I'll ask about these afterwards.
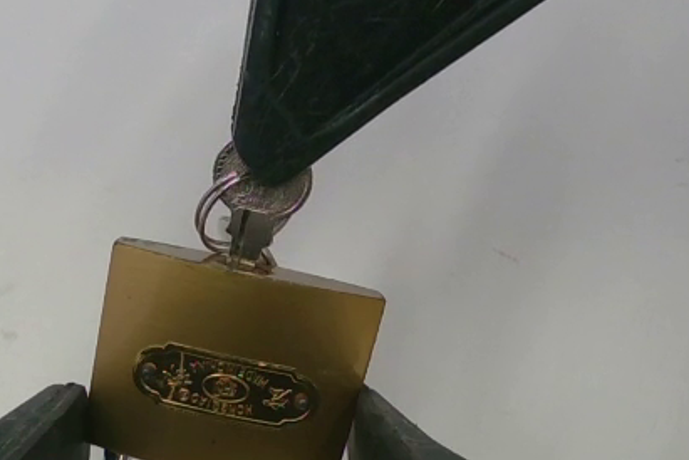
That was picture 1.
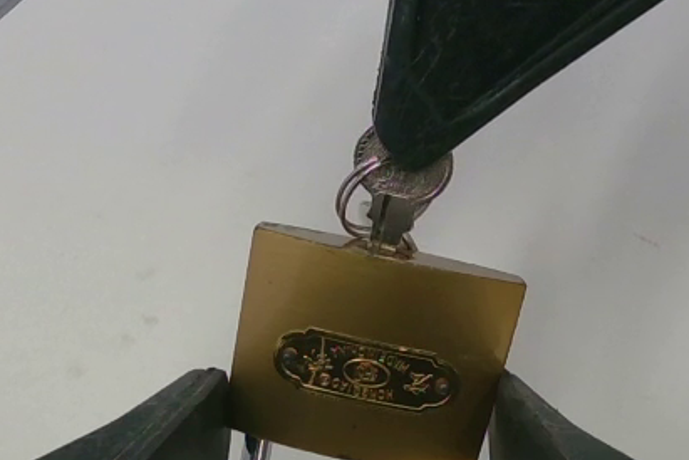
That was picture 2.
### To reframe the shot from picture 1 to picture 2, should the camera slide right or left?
left

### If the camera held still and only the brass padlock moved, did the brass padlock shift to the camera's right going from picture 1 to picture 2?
yes

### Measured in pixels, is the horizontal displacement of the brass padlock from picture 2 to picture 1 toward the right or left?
left

